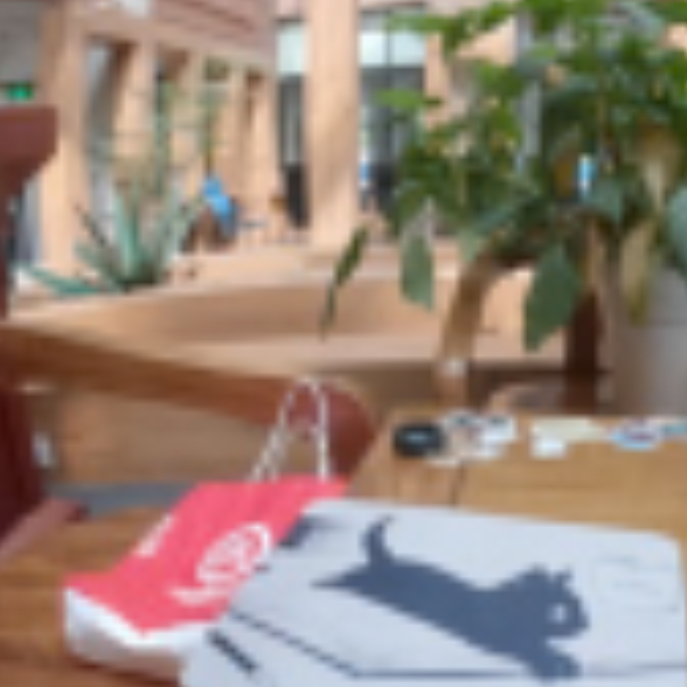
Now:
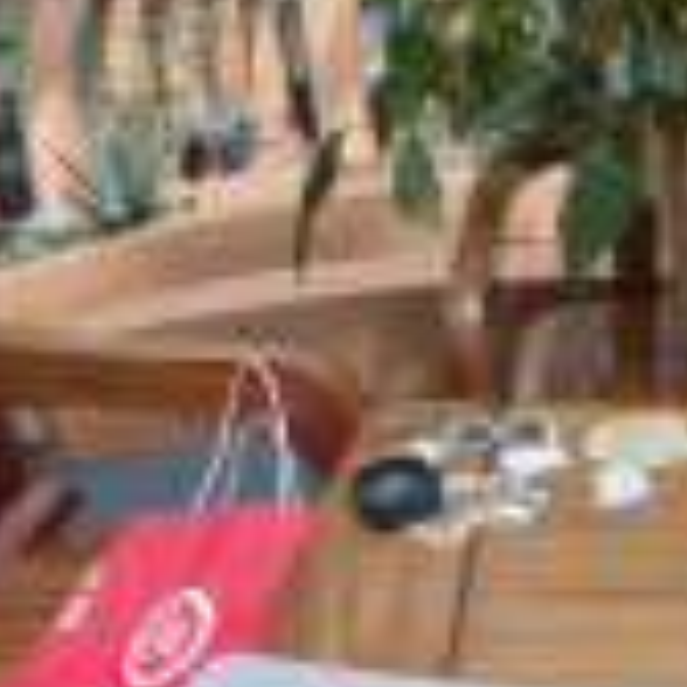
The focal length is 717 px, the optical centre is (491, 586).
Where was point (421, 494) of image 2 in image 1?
[434, 441]
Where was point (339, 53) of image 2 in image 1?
[335, 143]
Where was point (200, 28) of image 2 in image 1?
[206, 103]
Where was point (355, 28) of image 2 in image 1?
[352, 122]
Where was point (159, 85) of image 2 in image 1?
[164, 154]
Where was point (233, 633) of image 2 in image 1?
hidden
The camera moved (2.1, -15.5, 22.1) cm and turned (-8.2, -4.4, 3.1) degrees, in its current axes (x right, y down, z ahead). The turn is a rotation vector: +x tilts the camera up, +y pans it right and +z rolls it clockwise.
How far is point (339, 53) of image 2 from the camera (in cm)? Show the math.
In image 1: (335, 143)
Lens distortion: too large to triangulate
Depth: about 339.7 cm
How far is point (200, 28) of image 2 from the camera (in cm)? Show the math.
In image 1: (206, 103)
Lens distortion: too large to triangulate
Depth: about 418.8 cm
